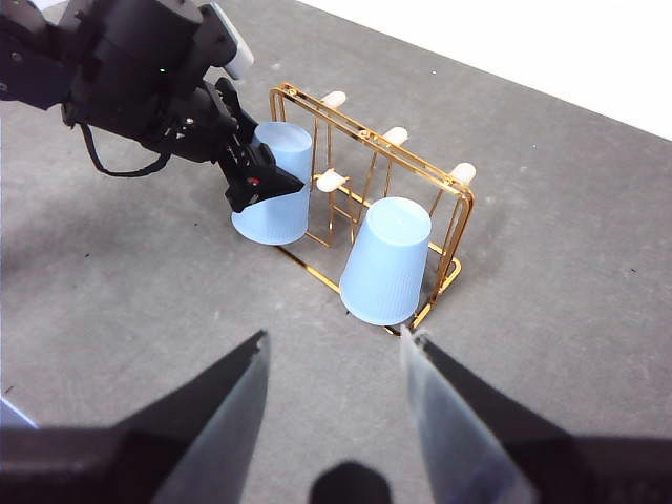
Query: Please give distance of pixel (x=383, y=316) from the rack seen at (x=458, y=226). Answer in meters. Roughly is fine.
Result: 0.11
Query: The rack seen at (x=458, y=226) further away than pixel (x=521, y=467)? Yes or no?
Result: Yes
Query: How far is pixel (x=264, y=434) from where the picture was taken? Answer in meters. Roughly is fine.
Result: 0.43
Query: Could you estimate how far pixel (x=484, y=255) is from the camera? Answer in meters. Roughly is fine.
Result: 0.57
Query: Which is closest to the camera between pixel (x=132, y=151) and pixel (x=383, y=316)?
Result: pixel (x=383, y=316)
